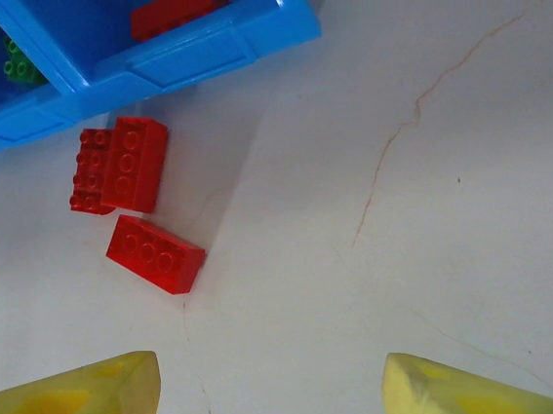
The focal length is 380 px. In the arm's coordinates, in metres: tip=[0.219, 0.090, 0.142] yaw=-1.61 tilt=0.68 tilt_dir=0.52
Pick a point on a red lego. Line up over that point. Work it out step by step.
Red lego: at (163, 258)
Where the gripper would land: (364, 315)
Error right in the image ≈ -0.124 m
Error up in the image ≈ 0.032 m
Image right, in the arm's axes = (cos(yaw), sin(yaw)) = (cos(-1.61), sin(-1.61)) = (-0.039, -0.999)
Image up, in the arm's axes = (-sin(yaw), cos(yaw)) = (0.999, -0.039)
Move = error right · image right + error up · image up = -0.124 · (-0.039, -0.999) + 0.032 · (0.999, -0.039) = (0.037, 0.123) m
New position = tip + move = (0.219, 0.090) + (0.037, 0.123) = (0.256, 0.213) m
Length of the move = √(0.037² + 0.123²) = 0.128 m
Lined up before the move (within 0.02 m)? 0.128 ≥ 0.02, so no
